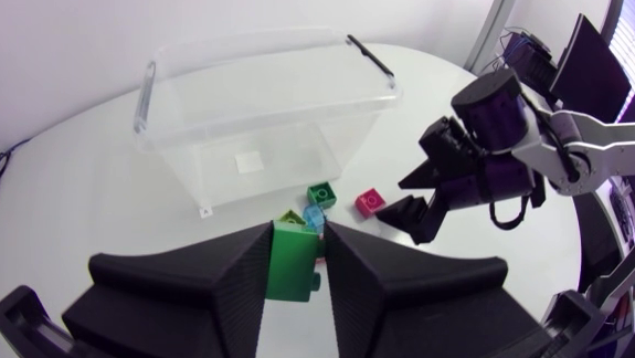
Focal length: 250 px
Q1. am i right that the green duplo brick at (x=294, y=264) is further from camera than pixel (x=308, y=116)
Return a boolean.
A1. False

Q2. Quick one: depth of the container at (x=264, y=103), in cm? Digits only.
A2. 39

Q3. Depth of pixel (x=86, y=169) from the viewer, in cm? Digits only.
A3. 32

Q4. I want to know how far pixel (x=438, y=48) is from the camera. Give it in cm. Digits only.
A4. 94

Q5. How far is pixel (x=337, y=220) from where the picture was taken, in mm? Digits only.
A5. 355

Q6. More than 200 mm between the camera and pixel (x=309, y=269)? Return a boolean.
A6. False

